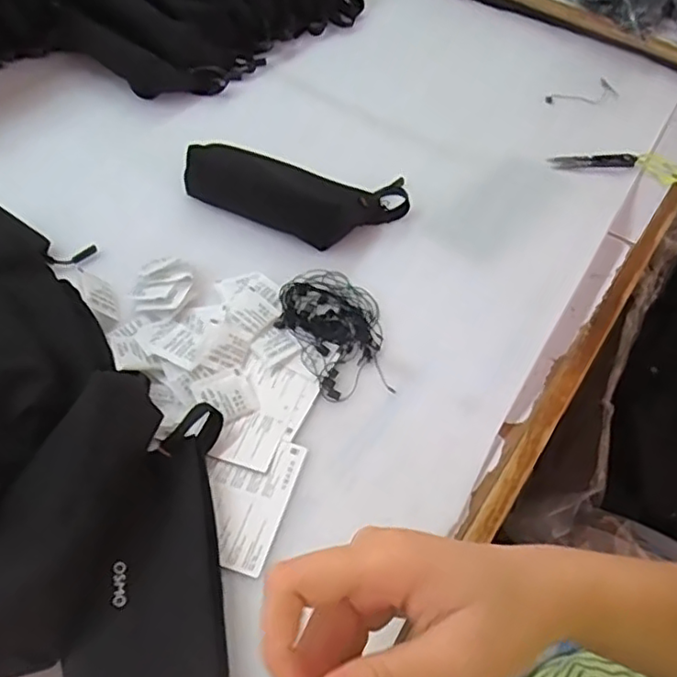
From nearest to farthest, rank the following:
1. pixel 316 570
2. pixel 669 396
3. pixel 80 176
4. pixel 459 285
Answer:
pixel 316 570, pixel 459 285, pixel 80 176, pixel 669 396

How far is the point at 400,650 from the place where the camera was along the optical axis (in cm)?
22.0

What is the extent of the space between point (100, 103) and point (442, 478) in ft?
1.803

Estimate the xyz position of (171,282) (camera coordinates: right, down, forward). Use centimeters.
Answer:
(-14.3, -4.8, 53.8)

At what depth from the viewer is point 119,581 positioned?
385 mm

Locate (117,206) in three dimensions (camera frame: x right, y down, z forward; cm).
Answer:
(-22.0, -13.1, 63.0)

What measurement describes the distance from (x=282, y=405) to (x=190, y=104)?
1.311ft

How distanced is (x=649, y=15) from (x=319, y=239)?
553 millimetres

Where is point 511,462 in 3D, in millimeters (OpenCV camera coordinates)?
(132, 95, 484)

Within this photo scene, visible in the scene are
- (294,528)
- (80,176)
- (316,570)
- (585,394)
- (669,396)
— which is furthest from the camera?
(669,396)

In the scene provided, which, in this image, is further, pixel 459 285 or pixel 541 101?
pixel 541 101

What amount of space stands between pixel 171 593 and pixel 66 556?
6.7cm

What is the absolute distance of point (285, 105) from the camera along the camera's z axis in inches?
29.15

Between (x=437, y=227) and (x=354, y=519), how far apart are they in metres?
0.302

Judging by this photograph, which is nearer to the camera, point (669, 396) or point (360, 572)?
point (360, 572)

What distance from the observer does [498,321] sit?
56.3 centimetres

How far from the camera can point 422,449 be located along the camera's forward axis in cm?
48.5

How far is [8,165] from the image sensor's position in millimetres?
666

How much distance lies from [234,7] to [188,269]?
358 millimetres

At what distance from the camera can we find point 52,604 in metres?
0.354

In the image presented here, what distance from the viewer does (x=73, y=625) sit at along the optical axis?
1.181ft

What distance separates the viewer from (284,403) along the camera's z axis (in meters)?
0.493

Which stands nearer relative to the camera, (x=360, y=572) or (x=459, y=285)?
(x=360, y=572)
